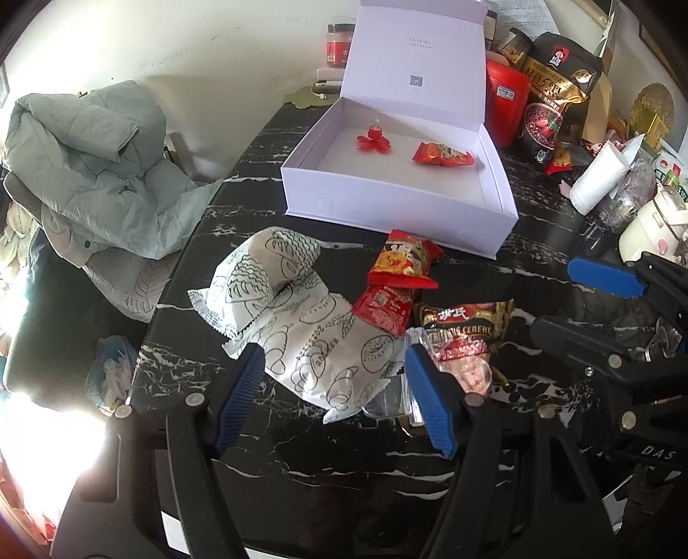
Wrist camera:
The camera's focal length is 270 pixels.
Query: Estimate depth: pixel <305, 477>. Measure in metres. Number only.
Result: 0.140
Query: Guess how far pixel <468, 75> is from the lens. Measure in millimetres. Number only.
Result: 284
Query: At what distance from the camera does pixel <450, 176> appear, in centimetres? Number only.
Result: 30.5
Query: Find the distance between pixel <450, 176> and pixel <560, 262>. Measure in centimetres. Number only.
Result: 18.1
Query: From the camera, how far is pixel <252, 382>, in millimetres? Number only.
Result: 97
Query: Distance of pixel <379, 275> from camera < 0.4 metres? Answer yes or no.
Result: yes
